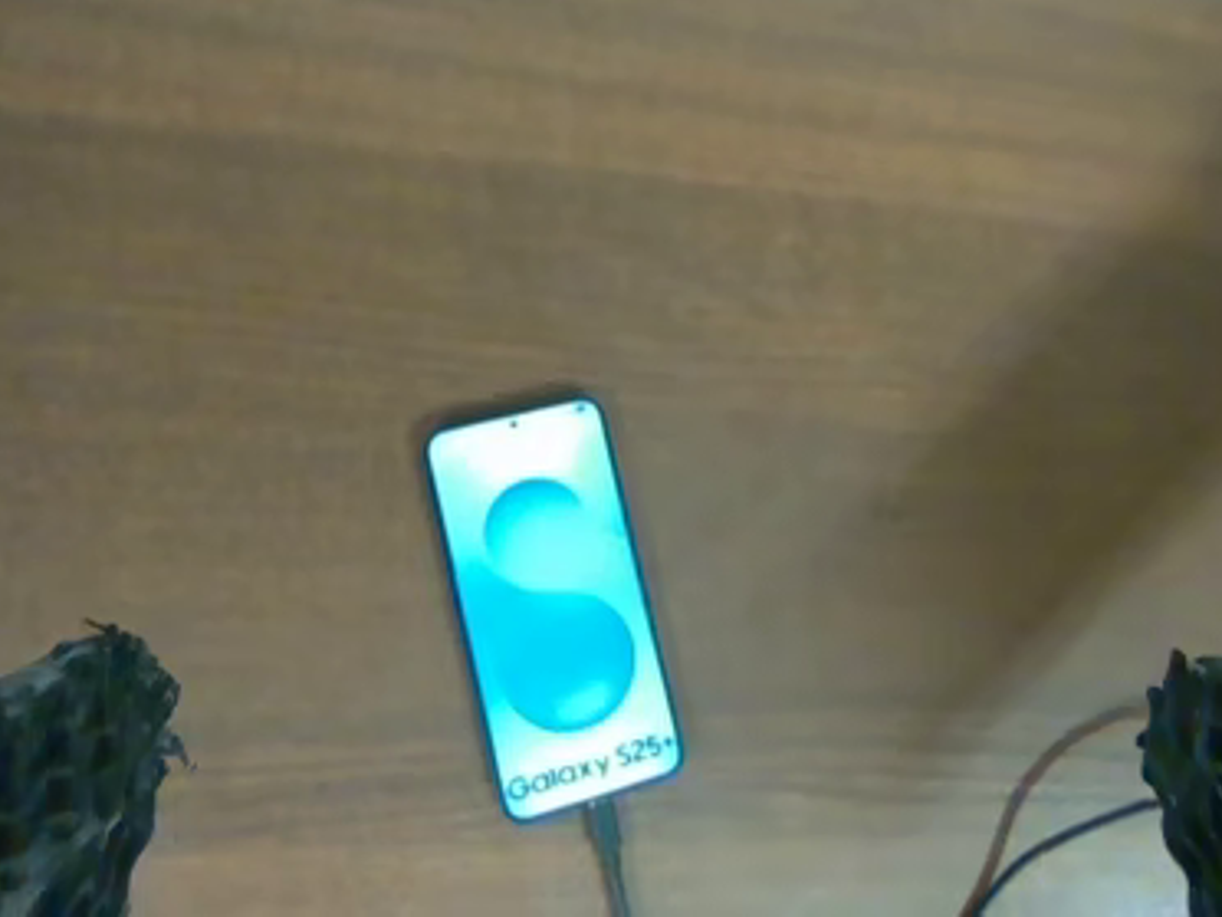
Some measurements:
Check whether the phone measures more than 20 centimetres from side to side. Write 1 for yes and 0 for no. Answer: 0
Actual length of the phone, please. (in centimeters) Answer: About 16 centimetres.
